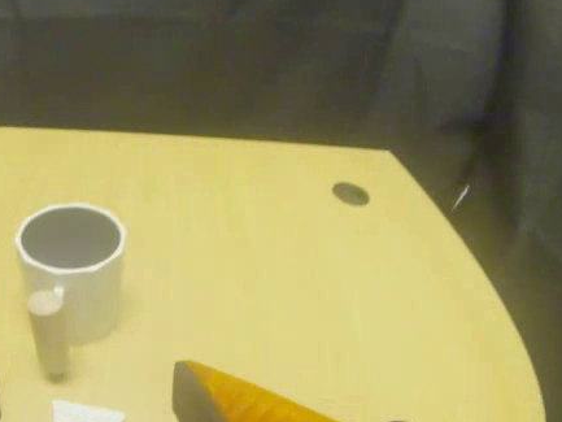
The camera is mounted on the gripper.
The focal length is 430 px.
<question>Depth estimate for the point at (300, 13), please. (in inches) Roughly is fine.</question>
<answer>About 25 inches from the camera.</answer>
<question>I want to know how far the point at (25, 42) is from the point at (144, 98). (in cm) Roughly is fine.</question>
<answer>About 24 centimetres.</answer>
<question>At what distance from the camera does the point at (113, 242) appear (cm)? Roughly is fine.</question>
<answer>The camera is 28 centimetres from the point at (113, 242).</answer>
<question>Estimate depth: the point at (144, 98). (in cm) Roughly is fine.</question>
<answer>65 centimetres, roughly.</answer>
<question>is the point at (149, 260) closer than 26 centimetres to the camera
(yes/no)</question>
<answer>No.</answer>
